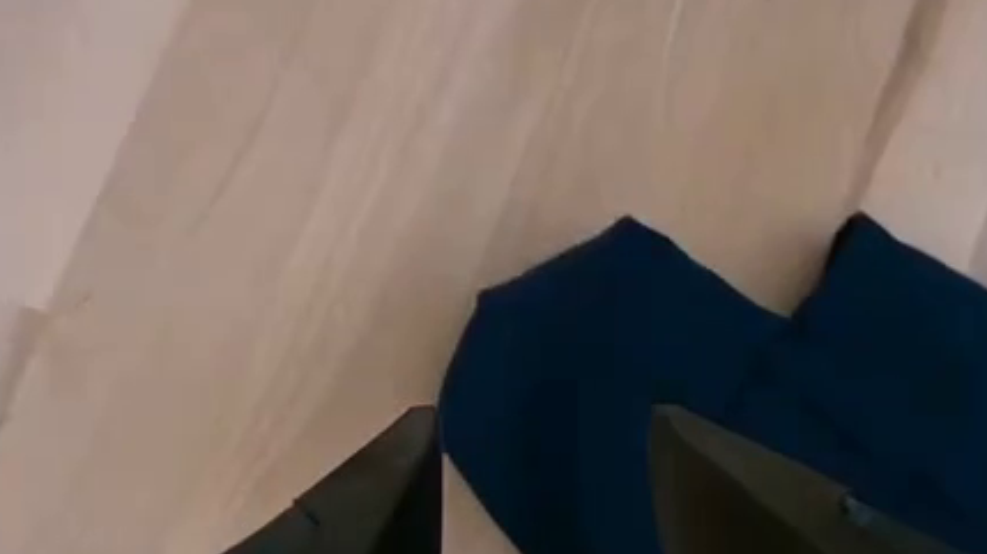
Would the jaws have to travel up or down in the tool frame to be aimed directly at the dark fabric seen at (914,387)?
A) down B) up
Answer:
A
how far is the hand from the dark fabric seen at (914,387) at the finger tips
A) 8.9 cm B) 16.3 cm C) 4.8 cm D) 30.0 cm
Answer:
B
